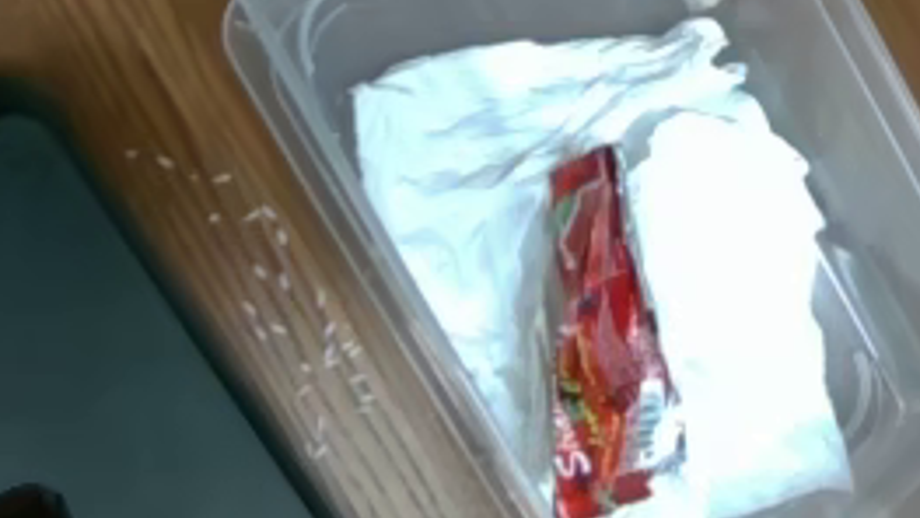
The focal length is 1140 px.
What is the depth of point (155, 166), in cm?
41.9
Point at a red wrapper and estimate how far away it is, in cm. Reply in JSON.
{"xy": [613, 404], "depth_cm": 41.1}
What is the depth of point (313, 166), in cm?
43.5
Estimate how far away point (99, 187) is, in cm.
40.8
